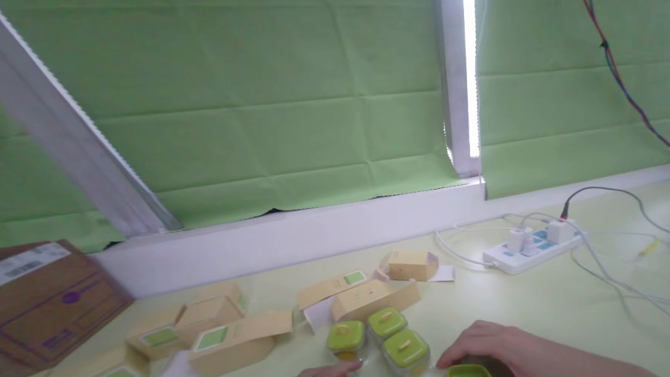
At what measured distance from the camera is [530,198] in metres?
0.571

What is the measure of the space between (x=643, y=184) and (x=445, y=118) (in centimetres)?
71.2

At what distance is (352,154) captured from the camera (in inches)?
24.68

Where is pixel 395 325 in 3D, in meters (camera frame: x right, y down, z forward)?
(0.072, 0.227, 0.274)

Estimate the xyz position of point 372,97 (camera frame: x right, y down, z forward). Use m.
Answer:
(0.090, -0.274, 0.588)

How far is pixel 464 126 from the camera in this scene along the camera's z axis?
586mm

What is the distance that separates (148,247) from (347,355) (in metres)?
0.533

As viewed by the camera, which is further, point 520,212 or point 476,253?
point 520,212

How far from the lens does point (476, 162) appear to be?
60.9 centimetres

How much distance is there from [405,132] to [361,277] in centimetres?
46.4

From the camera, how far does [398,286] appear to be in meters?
0.341

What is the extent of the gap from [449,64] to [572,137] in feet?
1.359

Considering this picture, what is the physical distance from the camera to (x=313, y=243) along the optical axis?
561mm

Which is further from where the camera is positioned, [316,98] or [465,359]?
[316,98]

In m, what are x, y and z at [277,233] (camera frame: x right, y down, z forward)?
(-0.121, 0.131, 0.563)

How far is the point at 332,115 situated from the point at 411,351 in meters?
0.583

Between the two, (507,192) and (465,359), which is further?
(507,192)

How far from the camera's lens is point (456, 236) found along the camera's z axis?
19.95 inches

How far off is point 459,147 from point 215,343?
0.682m

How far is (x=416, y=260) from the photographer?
41.1 cm

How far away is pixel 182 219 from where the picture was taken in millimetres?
698

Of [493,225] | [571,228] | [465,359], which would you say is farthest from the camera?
[493,225]

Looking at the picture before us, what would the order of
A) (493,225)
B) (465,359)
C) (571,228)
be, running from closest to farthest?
(465,359) < (571,228) < (493,225)
